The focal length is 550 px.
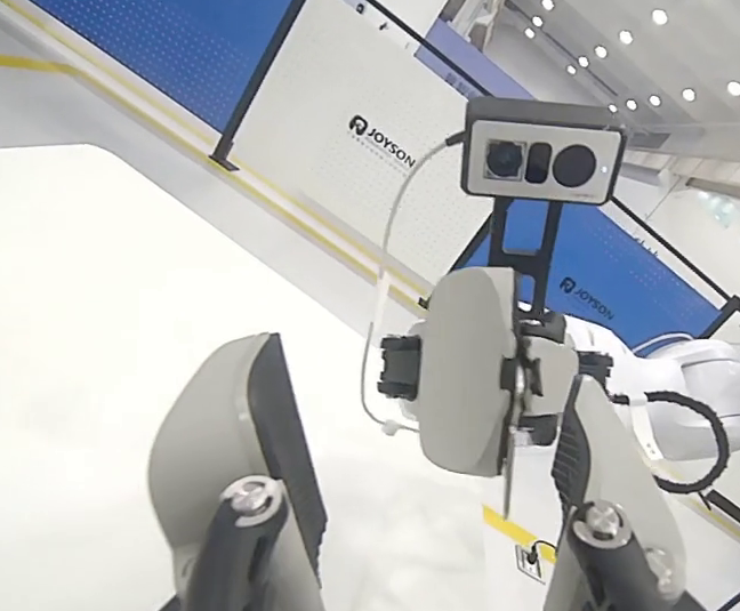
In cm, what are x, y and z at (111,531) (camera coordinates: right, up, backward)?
(-14.4, -12.4, -30.3)

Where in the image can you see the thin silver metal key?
(507, 484)

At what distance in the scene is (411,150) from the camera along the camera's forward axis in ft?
11.35

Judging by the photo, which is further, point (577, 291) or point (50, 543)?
point (577, 291)

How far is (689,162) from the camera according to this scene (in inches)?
251.73

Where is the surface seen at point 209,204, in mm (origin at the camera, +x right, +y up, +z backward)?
(-773, 478, -2889)

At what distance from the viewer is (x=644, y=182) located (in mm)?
6490

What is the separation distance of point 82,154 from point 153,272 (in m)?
0.21

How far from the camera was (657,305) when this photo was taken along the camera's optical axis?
12.146 ft

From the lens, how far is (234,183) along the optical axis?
11.064 feet

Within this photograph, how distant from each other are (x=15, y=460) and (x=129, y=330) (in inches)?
6.54

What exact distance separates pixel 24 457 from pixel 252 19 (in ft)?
11.40

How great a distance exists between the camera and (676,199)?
6033 mm

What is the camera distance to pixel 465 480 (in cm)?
59.7

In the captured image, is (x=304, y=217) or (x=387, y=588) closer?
(x=387, y=588)

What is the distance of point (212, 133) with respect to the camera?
11.779 ft

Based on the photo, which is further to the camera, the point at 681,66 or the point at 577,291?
the point at 681,66

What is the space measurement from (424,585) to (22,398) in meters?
0.31
